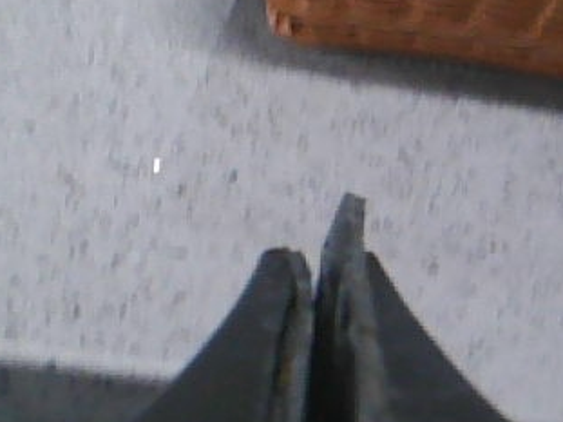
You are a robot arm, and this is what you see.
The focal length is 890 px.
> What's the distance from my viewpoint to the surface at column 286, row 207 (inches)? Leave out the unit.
9.3
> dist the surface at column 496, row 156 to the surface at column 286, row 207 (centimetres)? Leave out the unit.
7.3
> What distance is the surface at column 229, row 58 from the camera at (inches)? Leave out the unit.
11.7
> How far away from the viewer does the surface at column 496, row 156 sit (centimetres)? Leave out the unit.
26.7
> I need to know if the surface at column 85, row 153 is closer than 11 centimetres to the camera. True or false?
false
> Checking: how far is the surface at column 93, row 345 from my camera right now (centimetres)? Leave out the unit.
19.3
